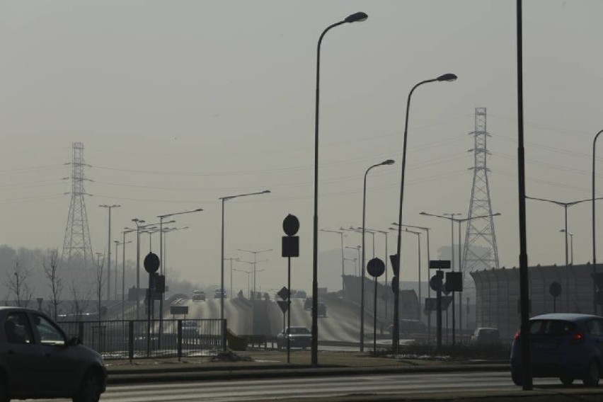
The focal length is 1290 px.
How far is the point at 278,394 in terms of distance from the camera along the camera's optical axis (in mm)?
23500

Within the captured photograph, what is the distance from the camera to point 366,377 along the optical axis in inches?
1209

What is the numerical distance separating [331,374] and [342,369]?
197cm

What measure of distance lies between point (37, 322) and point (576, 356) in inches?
497

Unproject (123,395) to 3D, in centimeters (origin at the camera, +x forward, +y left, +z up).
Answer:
(2339, 324, -353)

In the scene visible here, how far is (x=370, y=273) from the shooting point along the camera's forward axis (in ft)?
162

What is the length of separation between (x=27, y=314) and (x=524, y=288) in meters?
9.21

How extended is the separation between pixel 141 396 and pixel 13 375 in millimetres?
4750

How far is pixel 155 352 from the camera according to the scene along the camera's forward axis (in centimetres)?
4044

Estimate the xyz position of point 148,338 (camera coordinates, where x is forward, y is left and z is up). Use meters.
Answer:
(39.22, 4.65, -4.20)

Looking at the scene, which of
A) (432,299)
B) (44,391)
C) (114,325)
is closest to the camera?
(44,391)

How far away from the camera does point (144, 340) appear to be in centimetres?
3978

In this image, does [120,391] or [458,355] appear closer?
[120,391]

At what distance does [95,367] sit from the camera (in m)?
20.8

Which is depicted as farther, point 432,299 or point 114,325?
point 432,299

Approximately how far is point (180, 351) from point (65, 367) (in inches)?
699

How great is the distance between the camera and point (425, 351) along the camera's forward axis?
49.2m

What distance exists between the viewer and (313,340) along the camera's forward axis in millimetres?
35781

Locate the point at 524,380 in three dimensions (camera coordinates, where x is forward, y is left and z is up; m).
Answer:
(23.34, -4.05, -3.25)

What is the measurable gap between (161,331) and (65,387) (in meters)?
20.5

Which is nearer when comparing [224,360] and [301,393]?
[301,393]

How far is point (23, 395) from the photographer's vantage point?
1877cm

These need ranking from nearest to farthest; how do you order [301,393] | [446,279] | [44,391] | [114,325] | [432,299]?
[44,391], [301,393], [114,325], [446,279], [432,299]
